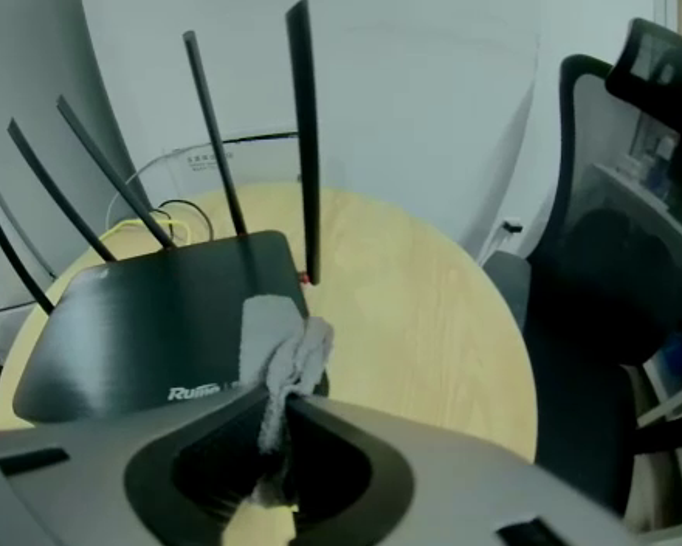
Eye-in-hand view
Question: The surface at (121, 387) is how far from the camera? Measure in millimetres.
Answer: By my estimate, the surface at (121, 387) is 98 mm from the camera.

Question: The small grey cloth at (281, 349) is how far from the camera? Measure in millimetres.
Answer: By my estimate, the small grey cloth at (281, 349) is 119 mm from the camera.

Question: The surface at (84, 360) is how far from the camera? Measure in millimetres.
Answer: By my estimate, the surface at (84, 360) is 100 mm from the camera.

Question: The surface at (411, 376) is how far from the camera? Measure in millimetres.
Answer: By my estimate, the surface at (411, 376) is 176 mm from the camera.

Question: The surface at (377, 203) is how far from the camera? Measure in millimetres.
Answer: By my estimate, the surface at (377, 203) is 366 mm from the camera.

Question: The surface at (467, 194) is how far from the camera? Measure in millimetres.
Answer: By my estimate, the surface at (467, 194) is 574 mm from the camera.

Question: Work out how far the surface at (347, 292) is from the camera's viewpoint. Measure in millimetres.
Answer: The surface at (347, 292) sits 232 mm from the camera.

